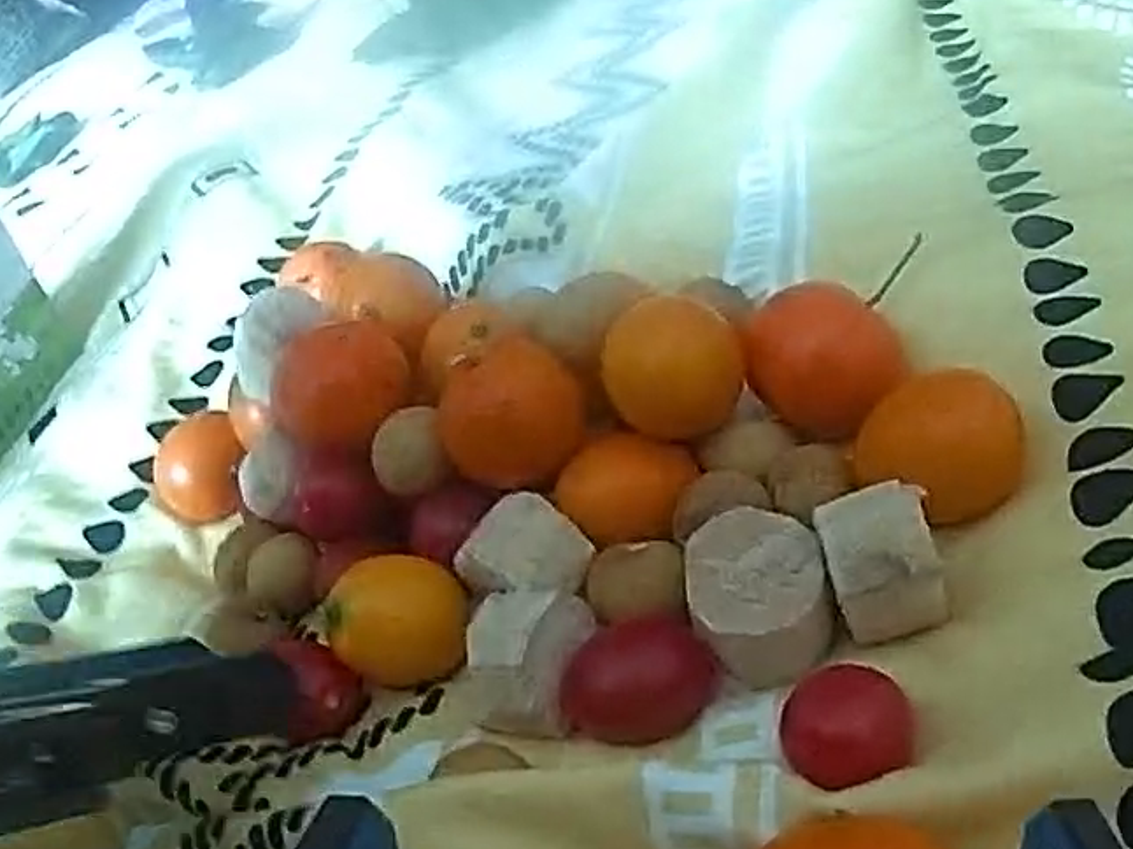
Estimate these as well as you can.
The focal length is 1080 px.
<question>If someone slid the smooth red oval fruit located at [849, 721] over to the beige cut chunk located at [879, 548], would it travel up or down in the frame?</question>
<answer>Up.</answer>
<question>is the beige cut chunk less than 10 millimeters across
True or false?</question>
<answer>False.</answer>
